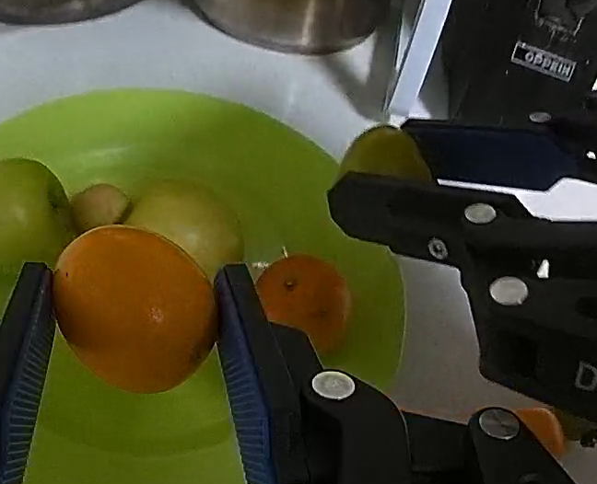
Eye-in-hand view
* **depth of the small orange at pixel x=301, y=297:** 8 in
* **depth of the surface at x=463, y=264:** 5 in
* **camera-to-surface at x=388, y=409 distance:** 3 in
* **which nearer the small brownish fruit or the surface at x=528, y=124:** the surface at x=528, y=124
